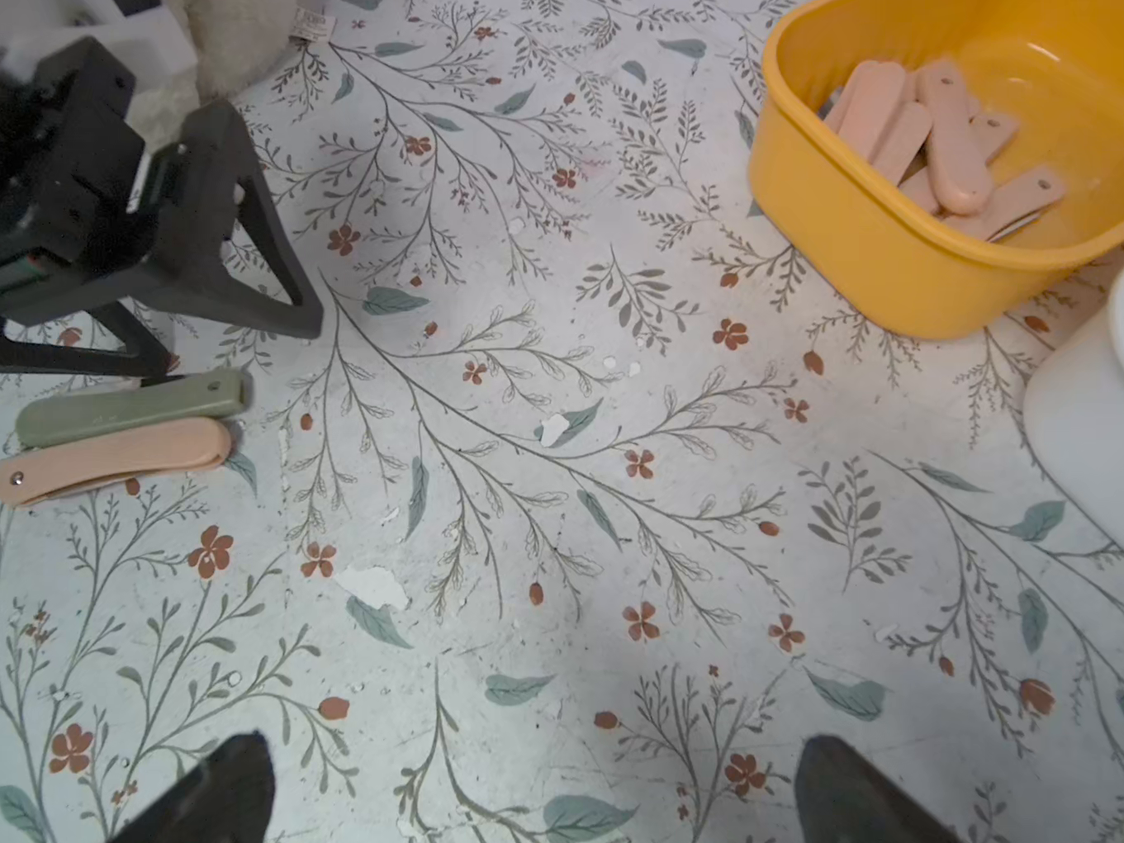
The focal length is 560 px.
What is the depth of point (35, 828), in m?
0.197
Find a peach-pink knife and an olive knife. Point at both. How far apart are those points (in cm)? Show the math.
Peach-pink knife: pixel (109, 467), depth ≈ 24.1 cm
Olive knife: pixel (131, 408), depth ≈ 25.1 cm
Difference in the image plane ≈ 2.5 cm
Depth difference = 25.1 − 24.1 = 1.0 cm
Straight-line distance = √(difference in the image plane² + depth difference²) = √(2.5² + 1.0²) = 2.7 cm
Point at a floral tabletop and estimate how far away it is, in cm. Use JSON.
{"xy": [522, 528], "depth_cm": 23.7}
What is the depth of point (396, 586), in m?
0.228
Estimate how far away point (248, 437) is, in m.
0.256
